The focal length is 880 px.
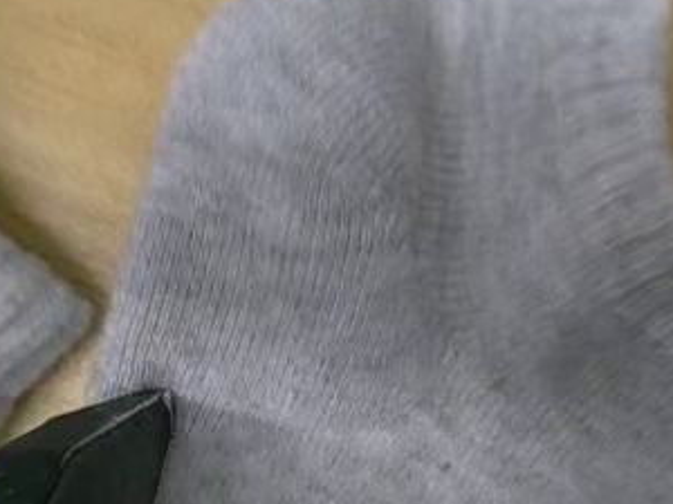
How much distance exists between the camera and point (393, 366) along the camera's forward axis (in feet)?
0.326

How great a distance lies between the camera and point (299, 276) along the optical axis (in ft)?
0.323

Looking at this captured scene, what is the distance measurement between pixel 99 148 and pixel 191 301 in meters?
0.022

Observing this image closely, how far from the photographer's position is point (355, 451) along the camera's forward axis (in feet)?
0.327

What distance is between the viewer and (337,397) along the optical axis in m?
0.100

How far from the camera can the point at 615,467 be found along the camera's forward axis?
98 mm

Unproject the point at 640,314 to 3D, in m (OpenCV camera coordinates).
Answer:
(0.034, 0.007, 0.096)

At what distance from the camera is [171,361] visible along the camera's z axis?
0.100 meters

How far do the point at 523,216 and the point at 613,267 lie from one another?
11 mm

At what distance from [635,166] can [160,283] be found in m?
0.054

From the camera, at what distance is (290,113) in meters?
0.098

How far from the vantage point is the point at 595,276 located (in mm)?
95

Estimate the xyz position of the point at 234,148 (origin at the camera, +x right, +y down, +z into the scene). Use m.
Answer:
(-0.011, -0.011, 0.099)

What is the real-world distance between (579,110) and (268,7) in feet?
0.120
